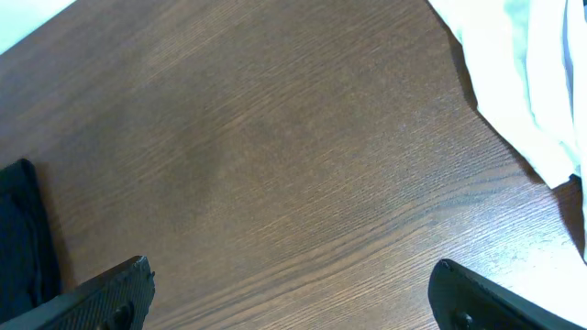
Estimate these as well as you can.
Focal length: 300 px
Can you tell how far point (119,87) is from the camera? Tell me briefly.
34.3 cm from the camera.
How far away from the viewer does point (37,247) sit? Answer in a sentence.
The camera is 33.5 cm from point (37,247).
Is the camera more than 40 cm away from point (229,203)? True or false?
False
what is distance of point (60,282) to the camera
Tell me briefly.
Approximately 33.3 cm.
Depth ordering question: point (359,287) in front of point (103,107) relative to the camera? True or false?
True
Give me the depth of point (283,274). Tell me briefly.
About 28.7 cm from the camera.
